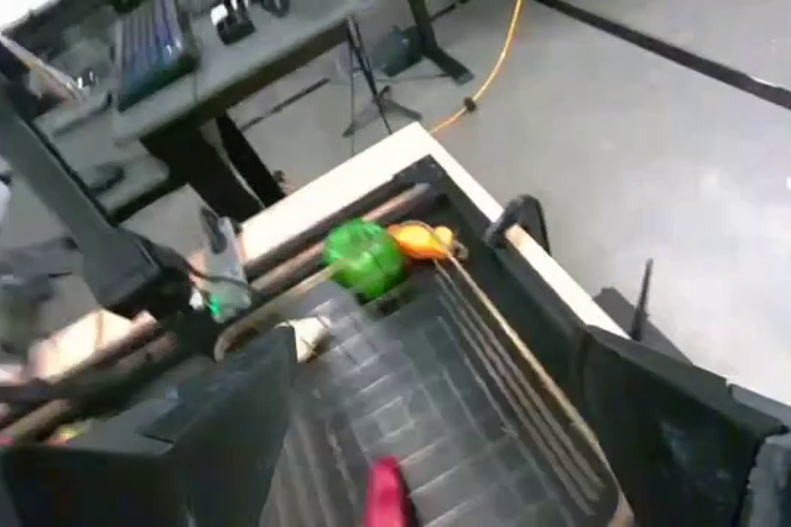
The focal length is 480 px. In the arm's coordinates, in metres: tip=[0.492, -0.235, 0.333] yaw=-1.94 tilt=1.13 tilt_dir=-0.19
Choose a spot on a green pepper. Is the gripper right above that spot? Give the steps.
Green pepper: pixel (364, 256)
Spot straight below the gripper: below the image
Offset right in the image ≈ -0.138 m
Offset up in the image ≈ 0.285 m
Image right, in the arm's axes = (cos(yaw), sin(yaw)) = (cos(-1.94), sin(-1.94)) = (-0.361, -0.933)
Image up, in the arm's axes = (-sin(yaw), cos(yaw)) = (0.933, -0.361)
Move = offset right × image right + offset up × image up = -0.138 × (-0.361, -0.933) + 0.285 × (0.933, -0.361) = (0.316, 0.026) m
Target = tip + move = (0.492, -0.235) + (0.316, 0.026) = (0.808, -0.209) m
Length of the move = √(0.316² + 0.026²) = 0.317 m
Lined up (within 0.02 m)? 0.317 ≥ 0.02, so no
